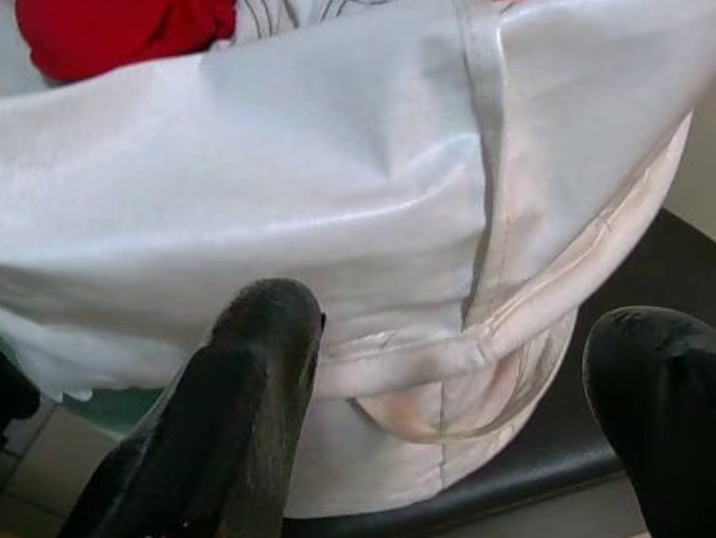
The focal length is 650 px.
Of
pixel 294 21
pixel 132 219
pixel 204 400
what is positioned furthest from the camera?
pixel 294 21

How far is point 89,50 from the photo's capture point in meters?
0.232

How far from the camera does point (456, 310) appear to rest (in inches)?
8.04

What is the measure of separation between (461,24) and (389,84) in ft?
0.075

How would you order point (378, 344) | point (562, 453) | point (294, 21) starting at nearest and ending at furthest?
point (378, 344) < point (294, 21) < point (562, 453)

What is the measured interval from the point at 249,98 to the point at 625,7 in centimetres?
9.6

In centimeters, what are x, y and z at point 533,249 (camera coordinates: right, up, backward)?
(5.3, 0.6, -19.2)

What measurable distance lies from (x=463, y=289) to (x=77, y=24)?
0.528ft

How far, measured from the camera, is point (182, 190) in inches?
6.67

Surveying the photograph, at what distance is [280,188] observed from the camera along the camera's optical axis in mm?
170

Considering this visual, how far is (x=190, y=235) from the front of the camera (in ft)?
0.558

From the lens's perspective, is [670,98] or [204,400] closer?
[204,400]

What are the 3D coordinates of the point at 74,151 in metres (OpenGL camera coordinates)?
(-0.071, 0.029, -0.168)

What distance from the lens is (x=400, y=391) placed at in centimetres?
24.2

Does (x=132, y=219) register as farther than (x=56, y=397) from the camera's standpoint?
No

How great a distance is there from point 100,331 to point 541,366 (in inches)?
6.67

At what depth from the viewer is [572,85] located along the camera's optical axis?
163mm

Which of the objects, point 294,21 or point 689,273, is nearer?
point 294,21

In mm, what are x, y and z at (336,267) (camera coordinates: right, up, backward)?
(-6, 0, -181)

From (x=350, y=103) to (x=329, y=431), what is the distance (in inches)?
6.13

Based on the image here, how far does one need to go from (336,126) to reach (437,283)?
56mm

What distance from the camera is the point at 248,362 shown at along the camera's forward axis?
0.074 meters

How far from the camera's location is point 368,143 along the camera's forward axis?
0.553ft
